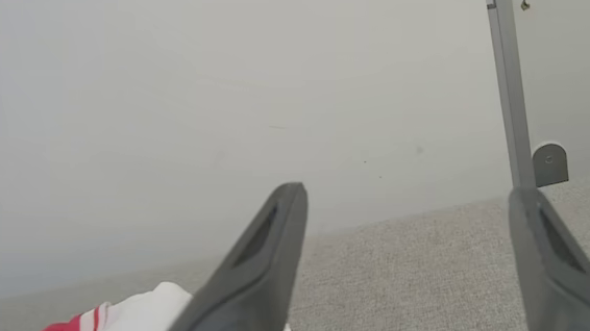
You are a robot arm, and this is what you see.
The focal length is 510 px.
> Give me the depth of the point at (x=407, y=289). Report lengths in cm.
The point at (x=407, y=289) appears at a camera distance of 30.4 cm.
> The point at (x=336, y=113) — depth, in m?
Along the camera's viewing axis, the point at (x=336, y=113) is 0.554 m out.
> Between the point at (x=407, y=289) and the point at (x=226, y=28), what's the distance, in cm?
The direct distance between the point at (x=407, y=289) and the point at (x=226, y=28) works out to 33.3 cm.
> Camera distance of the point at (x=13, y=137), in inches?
From where the picture was taken, the point at (x=13, y=137) is about 23.8 in away.
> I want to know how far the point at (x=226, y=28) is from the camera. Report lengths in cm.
The distance between the lens and the point at (x=226, y=28) is 52.7 cm.
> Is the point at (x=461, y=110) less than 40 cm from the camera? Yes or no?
no
